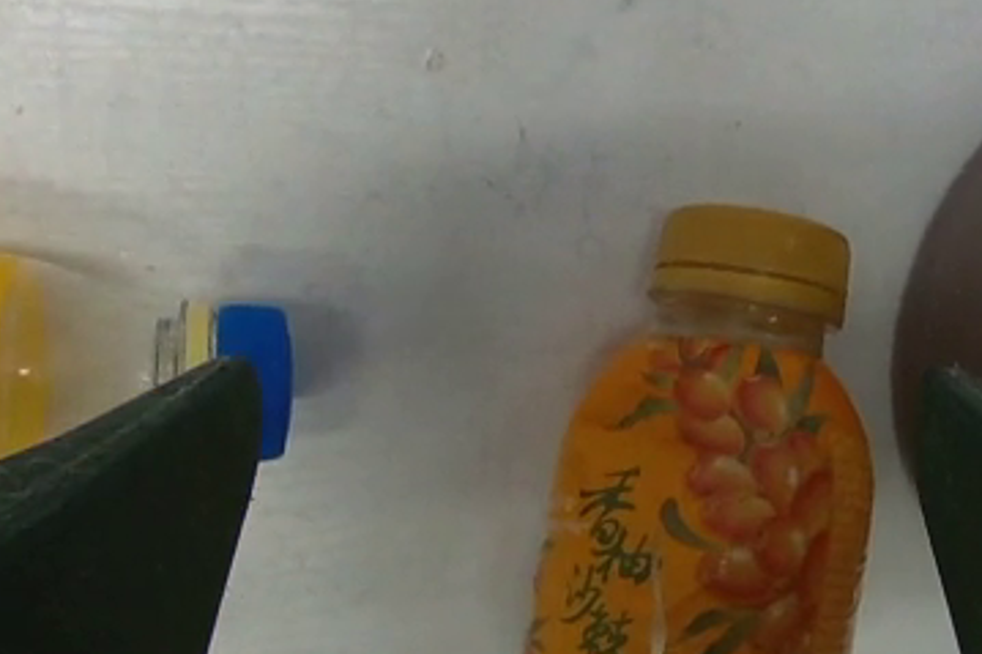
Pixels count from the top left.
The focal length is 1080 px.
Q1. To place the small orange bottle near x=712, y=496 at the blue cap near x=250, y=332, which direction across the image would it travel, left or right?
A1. left

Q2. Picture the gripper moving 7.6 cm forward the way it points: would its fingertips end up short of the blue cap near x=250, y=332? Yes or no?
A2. no

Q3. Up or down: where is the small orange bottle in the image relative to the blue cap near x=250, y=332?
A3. down

